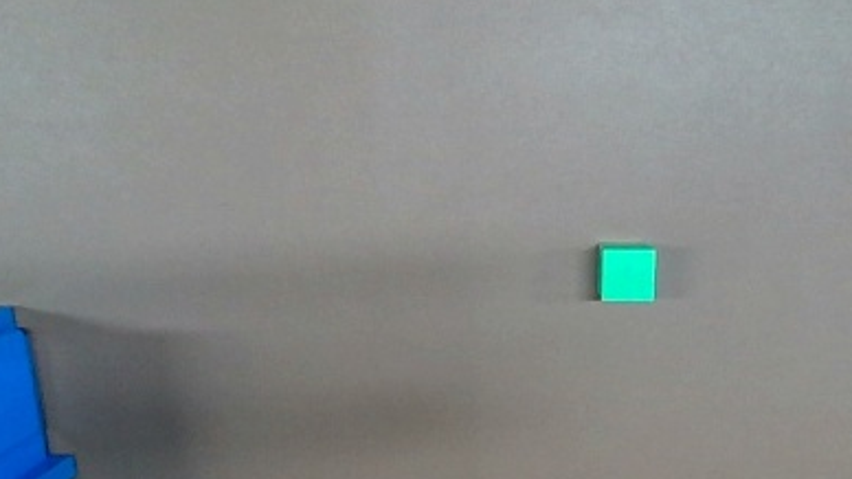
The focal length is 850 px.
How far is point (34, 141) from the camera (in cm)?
58.3
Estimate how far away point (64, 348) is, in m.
0.620
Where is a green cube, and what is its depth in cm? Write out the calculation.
Pixel: (626, 264)
Edge pixels: (626, 244), (626, 302)
Span in the image = 302 − 244 = 58 px
Actual span ≈ 3.8 cm
Depth = focal length × actual span / span in the image = 850 × 3.8 / 58 = 55.7 cm
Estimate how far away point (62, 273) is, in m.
0.606
